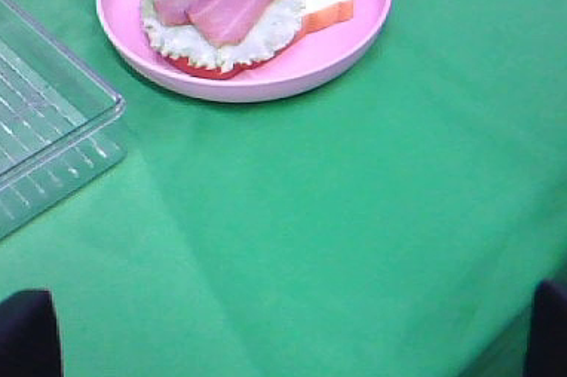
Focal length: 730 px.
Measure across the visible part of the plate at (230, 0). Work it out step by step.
Physical span ≈ 20.7 cm
Endpoints: (97, 0), (391, 0)
Span in the image = 391 - 97 = 294 px
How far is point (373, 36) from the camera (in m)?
0.493
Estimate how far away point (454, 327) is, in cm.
39.3
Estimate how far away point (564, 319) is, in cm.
10.6
